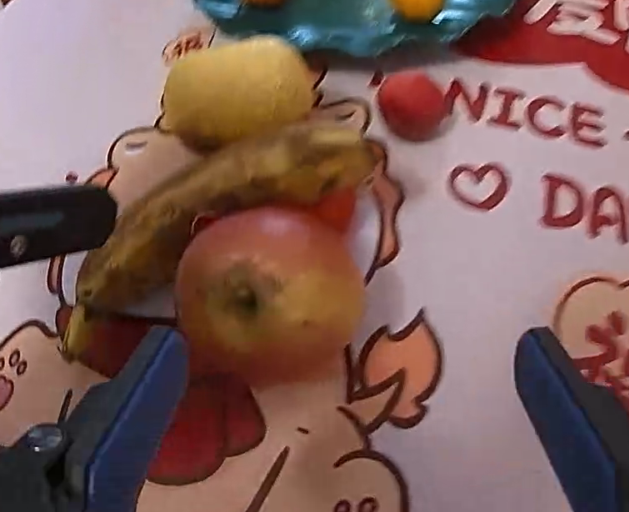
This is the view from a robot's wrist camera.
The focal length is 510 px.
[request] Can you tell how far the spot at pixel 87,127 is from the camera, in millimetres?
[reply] 296
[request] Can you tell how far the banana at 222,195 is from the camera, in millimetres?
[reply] 196
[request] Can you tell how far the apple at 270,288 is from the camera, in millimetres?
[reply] 161
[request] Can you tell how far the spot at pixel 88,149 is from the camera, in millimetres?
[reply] 284
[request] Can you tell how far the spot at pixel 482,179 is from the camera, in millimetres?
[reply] 236
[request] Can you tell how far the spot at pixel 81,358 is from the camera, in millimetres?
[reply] 217
